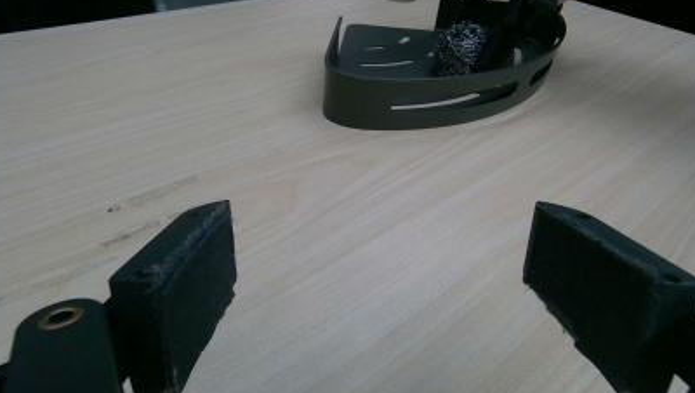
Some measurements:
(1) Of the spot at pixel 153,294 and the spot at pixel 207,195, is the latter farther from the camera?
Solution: yes
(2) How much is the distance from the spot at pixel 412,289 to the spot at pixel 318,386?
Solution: 2.5 inches
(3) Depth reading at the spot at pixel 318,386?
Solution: 5.9 inches
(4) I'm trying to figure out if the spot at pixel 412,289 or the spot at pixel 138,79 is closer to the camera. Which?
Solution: the spot at pixel 412,289
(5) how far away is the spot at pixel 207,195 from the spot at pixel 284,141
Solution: 2.7 inches
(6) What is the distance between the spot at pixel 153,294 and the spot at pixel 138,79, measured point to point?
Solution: 12.6 inches
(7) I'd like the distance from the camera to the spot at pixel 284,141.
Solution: 10.6 inches
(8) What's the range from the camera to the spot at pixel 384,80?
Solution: 10.4 inches
